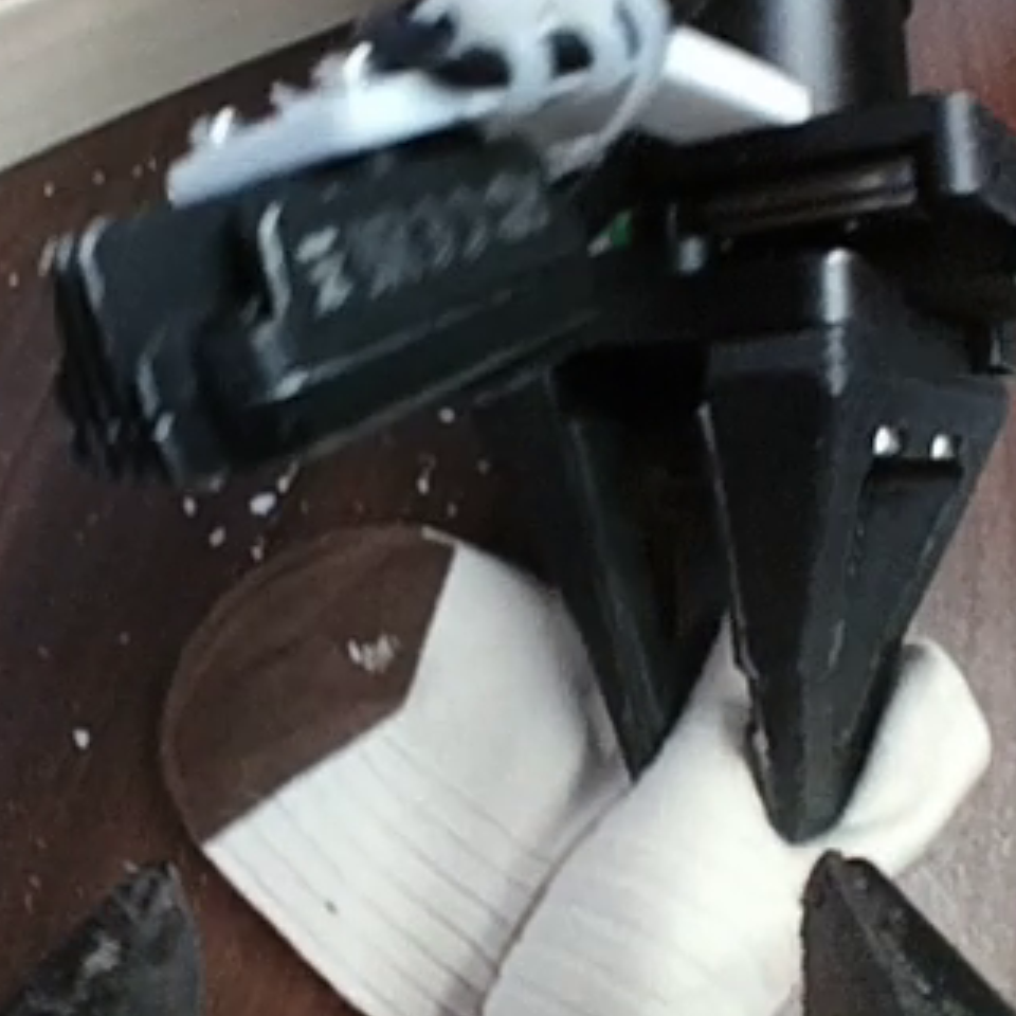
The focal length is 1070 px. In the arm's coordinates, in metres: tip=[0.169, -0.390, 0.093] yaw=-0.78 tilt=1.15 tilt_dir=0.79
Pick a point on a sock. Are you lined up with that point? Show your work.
Sock: pixel (392, 760)
Spot straight below the gripper: (503, 991)
Offset right in the image: about -0.020 m
Offset up in the image: about 0.044 m
Image right, in the arm's axes = (cos(yaw), sin(yaw)) = (cos(-0.78), sin(-0.78)) = (0.711, -0.703)
Image up, in the arm's axes = (-sin(yaw), cos(yaw)) = (0.703, 0.711)
Move = offset right * image right + offset up * image up = -0.020 * (0.711, -0.703) + 0.044 * (0.703, 0.711) = (0.017, 0.045) m
Goal = tip + move = (0.169, -0.390) + (0.017, 0.045) = (0.186, -0.345) m
Length of the move = sqrt(0.017^2 + 0.045^2) = 0.048 m
Lined up (within 0.02 m)? 0.048 >= 0.02, so no
